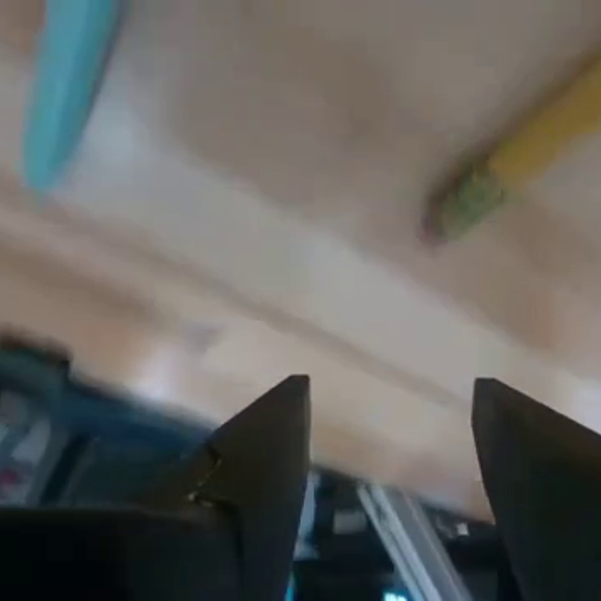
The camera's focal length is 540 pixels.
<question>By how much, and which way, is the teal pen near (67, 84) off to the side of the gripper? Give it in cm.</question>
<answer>5.6 cm left.</answer>
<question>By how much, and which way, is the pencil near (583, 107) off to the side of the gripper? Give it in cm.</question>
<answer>2.7 cm right.</answer>
